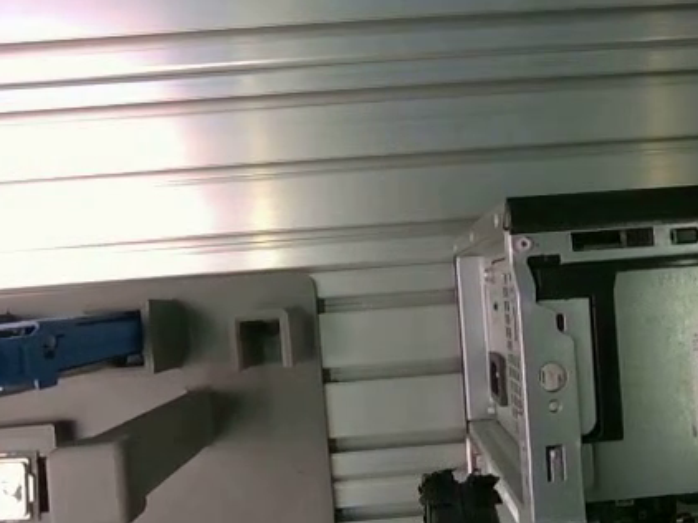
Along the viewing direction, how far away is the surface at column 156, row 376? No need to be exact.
Its depth is about 0.37 m.

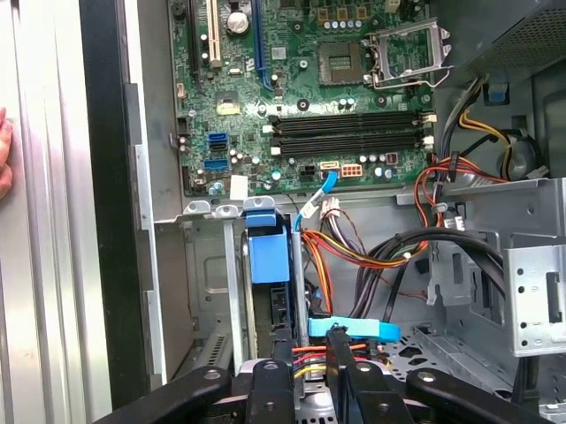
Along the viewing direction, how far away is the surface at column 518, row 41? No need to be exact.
Its depth is about 0.26 m.

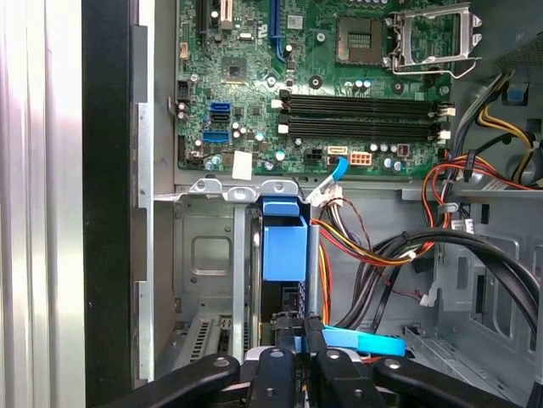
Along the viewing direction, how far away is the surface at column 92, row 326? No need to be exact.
Its depth is about 0.14 m.

